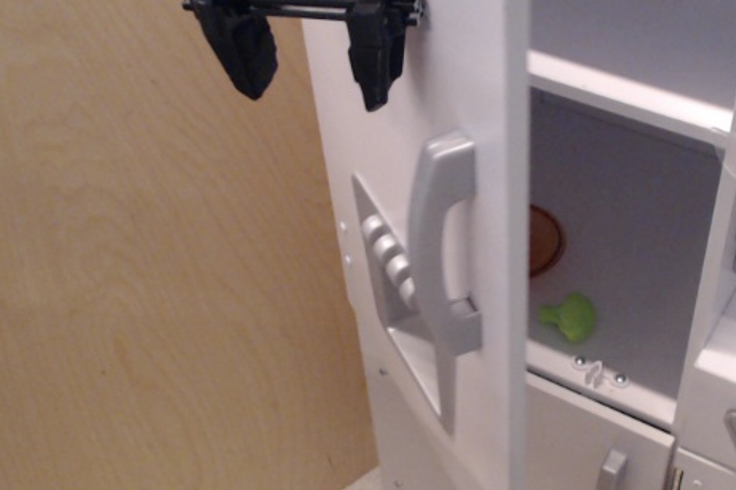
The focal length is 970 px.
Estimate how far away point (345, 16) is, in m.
0.367
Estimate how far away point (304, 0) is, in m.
0.379
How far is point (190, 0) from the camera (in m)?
0.393
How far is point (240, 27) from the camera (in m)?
0.394
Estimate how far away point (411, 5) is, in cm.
36.9
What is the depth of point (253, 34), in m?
0.405
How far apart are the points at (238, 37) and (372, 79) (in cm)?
5.8
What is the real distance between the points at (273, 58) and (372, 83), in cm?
6.2
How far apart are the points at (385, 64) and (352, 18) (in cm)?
2.4
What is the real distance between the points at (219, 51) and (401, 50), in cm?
7.4
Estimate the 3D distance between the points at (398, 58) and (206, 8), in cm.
7.9
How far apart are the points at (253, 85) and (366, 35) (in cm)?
6.7
